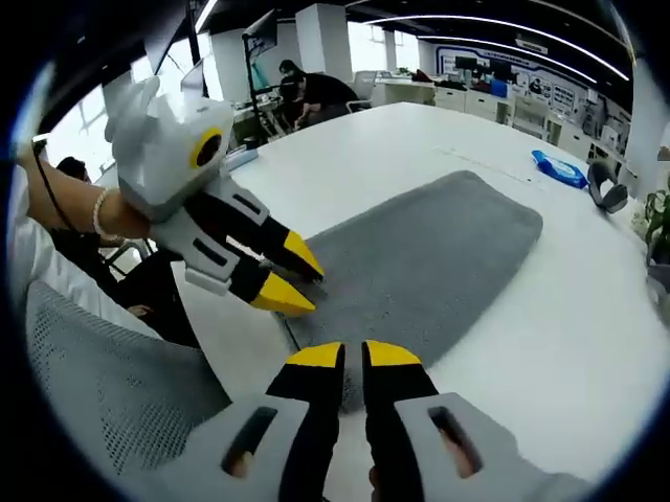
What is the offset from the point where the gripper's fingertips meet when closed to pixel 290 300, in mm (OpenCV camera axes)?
(-52, -15, 25)

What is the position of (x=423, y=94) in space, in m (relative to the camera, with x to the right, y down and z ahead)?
(1.358, -2.668, 3.119)

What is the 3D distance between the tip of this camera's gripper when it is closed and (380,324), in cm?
6.1

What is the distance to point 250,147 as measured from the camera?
1.687 feet

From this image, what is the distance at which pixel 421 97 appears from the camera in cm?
314.6

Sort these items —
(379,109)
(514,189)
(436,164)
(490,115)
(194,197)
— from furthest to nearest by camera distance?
(490,115) > (379,109) > (436,164) > (514,189) > (194,197)

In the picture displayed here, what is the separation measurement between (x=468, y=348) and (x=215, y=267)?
208 millimetres

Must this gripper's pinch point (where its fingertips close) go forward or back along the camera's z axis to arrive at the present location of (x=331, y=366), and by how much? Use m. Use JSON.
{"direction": "back", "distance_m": 0.050}

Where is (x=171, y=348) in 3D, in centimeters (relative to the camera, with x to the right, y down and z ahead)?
(-17.1, 10.1, 14.6)

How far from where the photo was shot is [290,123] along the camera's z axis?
7.175 ft

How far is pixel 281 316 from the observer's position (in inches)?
7.95

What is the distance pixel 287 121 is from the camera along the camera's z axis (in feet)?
7.062

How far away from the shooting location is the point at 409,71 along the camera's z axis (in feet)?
14.607

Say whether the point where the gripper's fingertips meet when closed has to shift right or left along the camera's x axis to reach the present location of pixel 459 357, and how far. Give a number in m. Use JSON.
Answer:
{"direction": "right", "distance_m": 0.083}

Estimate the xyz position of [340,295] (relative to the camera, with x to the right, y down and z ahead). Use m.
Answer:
(-0.006, 0.049, 0.210)

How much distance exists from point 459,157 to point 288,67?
2953mm

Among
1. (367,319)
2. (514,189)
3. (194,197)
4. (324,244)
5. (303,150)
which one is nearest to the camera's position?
(194,197)

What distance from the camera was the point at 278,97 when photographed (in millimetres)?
1905

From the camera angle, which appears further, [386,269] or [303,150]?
[303,150]

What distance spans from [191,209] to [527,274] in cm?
34.2

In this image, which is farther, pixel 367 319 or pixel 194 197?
pixel 367 319

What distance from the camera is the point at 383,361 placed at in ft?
0.265

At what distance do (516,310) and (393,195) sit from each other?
0.237m

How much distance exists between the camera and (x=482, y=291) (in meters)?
0.191

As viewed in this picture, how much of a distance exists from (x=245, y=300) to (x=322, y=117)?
212.6cm

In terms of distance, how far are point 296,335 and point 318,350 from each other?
0.105m

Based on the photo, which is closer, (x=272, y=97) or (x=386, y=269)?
(x=386, y=269)
